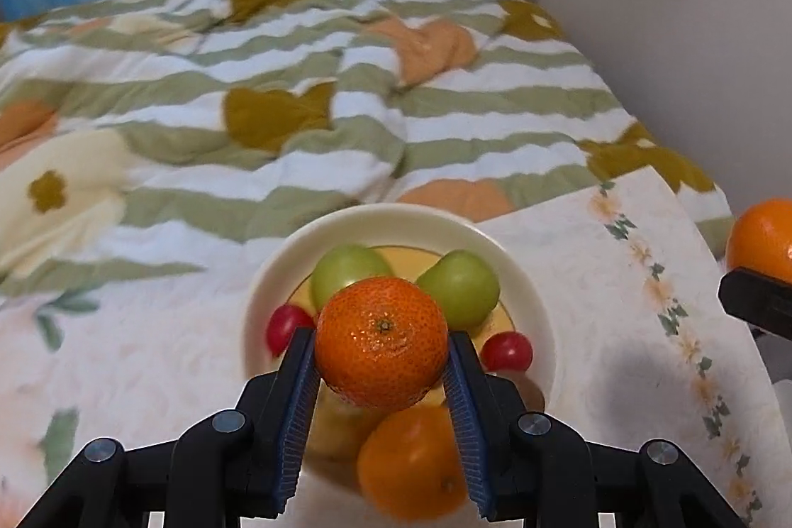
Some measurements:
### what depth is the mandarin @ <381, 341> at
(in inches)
4

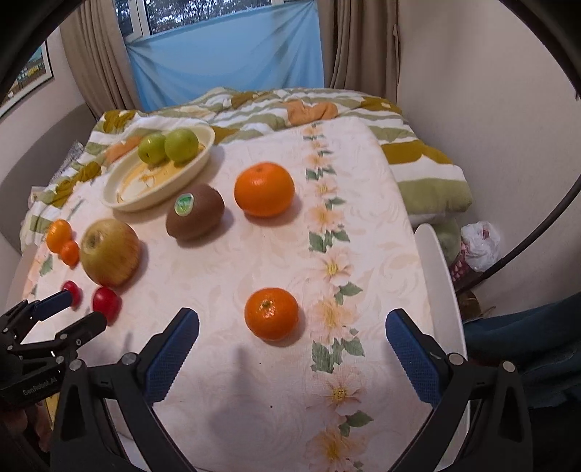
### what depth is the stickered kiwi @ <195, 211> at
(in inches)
7

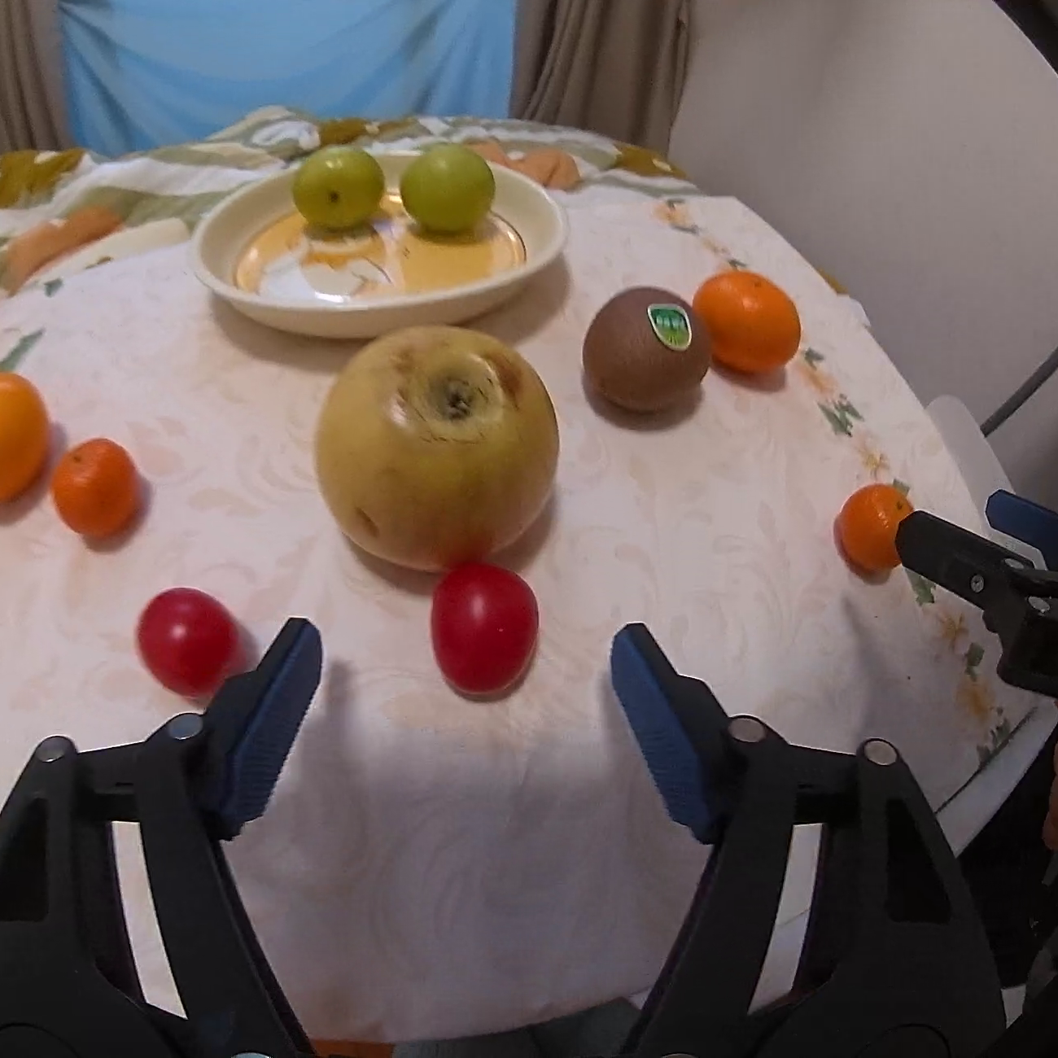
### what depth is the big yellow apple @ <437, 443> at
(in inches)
5

